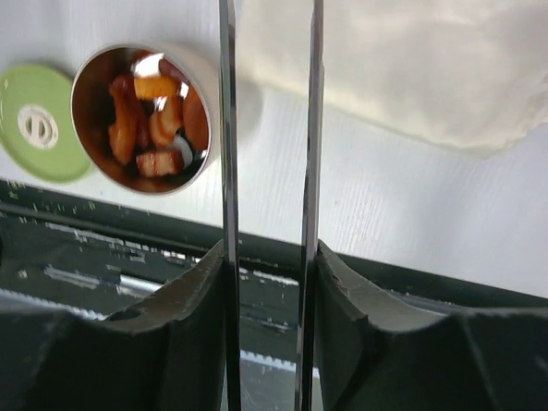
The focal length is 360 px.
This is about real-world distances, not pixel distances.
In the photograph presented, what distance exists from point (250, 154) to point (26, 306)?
0.377 m

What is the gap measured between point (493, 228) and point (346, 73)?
0.190m

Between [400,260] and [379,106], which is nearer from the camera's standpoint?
[379,106]

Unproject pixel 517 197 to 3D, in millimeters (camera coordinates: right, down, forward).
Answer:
(206, -7, 302)

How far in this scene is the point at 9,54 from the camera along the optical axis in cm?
33.4

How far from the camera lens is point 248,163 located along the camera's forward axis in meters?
0.335

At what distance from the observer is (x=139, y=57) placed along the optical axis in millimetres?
284

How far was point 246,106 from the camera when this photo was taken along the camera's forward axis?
31.4 centimetres

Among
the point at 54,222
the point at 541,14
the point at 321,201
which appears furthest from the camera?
the point at 54,222

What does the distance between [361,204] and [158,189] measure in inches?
7.05

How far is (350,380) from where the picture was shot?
2.58 inches

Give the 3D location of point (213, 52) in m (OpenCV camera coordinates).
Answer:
(-0.051, -0.128, 0.300)

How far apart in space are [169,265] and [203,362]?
34.2 centimetres

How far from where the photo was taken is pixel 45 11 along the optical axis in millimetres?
311

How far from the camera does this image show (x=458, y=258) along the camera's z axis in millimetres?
335

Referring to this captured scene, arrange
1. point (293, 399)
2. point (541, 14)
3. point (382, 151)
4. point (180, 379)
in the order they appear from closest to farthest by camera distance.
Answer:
point (180, 379) < point (541, 14) < point (382, 151) < point (293, 399)

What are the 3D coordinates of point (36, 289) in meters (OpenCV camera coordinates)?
(-0.298, 0.106, 0.451)

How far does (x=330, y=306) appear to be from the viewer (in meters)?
0.088

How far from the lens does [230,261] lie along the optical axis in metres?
0.120

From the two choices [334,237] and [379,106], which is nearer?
[379,106]

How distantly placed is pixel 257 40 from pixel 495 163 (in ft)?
0.713

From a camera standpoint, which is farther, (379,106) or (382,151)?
(382,151)

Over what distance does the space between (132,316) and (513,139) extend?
28.7 cm
